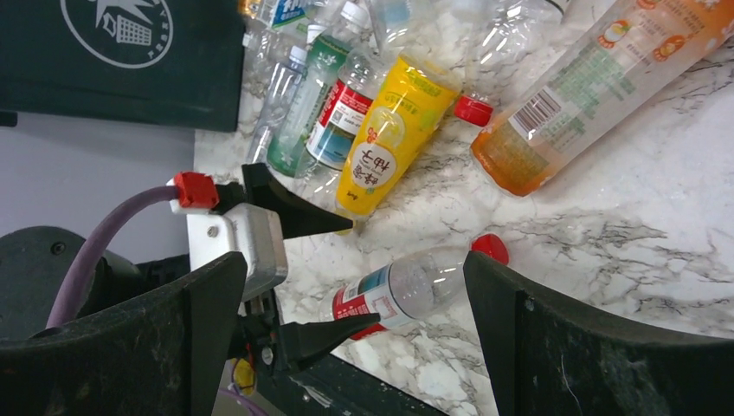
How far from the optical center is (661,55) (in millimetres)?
222

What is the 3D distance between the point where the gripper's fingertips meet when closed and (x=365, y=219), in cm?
31.3

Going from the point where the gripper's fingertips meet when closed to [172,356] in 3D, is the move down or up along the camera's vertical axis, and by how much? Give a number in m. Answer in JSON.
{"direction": "down", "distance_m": 0.018}

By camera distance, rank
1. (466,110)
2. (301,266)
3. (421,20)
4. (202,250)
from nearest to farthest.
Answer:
(202,250) < (466,110) < (421,20) < (301,266)

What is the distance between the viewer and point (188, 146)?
0.828 m

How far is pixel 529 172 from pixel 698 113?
11.4 centimetres

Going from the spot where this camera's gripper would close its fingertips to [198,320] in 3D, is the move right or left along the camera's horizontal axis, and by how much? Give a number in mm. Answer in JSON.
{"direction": "left", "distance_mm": 42}

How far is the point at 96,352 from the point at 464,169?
34.3 centimetres

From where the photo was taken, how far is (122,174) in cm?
74.4

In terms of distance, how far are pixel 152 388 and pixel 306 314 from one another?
0.472 m

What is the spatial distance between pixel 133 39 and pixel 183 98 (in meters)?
0.099

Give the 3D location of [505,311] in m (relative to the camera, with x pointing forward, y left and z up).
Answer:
(0.108, -0.039, -0.029)

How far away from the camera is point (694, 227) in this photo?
0.829 ft

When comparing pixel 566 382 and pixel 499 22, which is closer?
pixel 566 382

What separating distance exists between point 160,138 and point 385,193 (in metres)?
0.608

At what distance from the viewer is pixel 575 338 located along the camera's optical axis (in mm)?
72

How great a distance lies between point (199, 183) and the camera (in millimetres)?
189

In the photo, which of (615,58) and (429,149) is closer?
(615,58)

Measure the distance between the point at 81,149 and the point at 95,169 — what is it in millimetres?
42

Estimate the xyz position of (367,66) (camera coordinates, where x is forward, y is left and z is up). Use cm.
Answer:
(38.9, 0.2, 15.0)

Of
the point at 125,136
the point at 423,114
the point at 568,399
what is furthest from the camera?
the point at 125,136

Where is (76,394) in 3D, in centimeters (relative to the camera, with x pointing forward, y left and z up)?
(6.2, 4.9, -3.1)

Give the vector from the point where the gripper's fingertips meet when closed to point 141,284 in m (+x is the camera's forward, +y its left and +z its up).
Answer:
(0.077, 0.132, -0.027)

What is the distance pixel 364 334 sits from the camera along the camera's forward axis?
400 millimetres

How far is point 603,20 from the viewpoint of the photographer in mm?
242

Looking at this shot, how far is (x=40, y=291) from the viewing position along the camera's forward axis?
17.2 cm

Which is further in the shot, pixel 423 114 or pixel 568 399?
pixel 423 114
